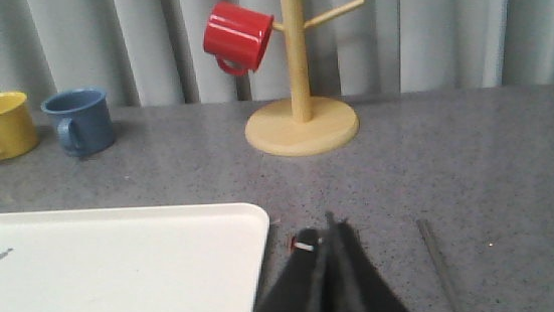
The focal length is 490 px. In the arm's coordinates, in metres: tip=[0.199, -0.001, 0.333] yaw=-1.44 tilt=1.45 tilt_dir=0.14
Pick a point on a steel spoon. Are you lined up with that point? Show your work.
Steel spoon: pixel (451, 298)
Spot straight below the gripper: below the image
Offset right in the image ≈ 0.073 m
Offset up in the image ≈ 0.195 m
Image right, in the arm's axes = (cos(yaw), sin(yaw)) = (cos(-1.44), sin(-1.44)) = (0.130, -0.991)
Image up, in the arm's axes = (-sin(yaw), cos(yaw)) = (0.991, 0.130)
Move = offset right × image right + offset up × image up = 0.073 × (0.130, -0.991) + 0.195 × (0.991, 0.130) = (0.203, -0.047) m
New position = tip + move = (0.199, -0.001) + (0.203, -0.047) = (0.402, -0.048) m
Length of the move = √(0.203² + (-0.047)²) = 0.208 m
Lined up (within 0.02 m)? 0.208 ≥ 0.02, so no
